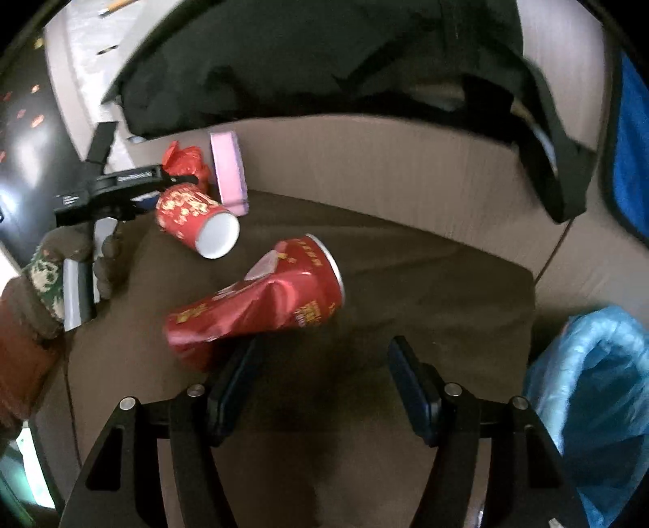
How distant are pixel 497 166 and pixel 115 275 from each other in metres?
0.434

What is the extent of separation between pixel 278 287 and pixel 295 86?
174mm

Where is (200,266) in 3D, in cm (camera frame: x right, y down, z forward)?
(-12.4, -0.9, 23.3)

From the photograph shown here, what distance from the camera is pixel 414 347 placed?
0.154 m

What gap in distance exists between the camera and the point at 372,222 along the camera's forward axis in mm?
238

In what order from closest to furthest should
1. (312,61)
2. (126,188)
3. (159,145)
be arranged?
(312,61)
(126,188)
(159,145)

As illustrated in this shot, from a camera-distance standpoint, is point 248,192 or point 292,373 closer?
point 292,373

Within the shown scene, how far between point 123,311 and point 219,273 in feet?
0.430

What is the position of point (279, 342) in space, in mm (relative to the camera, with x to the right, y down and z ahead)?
(-31, 47, 170)

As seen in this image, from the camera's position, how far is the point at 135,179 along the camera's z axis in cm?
17.4

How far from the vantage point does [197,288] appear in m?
0.213

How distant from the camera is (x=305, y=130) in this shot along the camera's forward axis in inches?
8.46

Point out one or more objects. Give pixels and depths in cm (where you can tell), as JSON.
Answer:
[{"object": "crushed red can", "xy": [260, 301]}, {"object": "cardboard wall", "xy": [385, 171], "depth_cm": 20.4}, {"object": "red paper cup", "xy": [195, 217], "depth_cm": 20.7}, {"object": "red tuft", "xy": [185, 161], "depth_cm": 23.7}]

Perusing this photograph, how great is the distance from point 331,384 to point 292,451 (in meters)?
0.050

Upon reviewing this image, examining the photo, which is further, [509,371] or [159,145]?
[159,145]

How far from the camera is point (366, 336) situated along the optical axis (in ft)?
0.539

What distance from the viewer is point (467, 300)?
16.9 centimetres

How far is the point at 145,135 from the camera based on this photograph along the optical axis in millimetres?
375
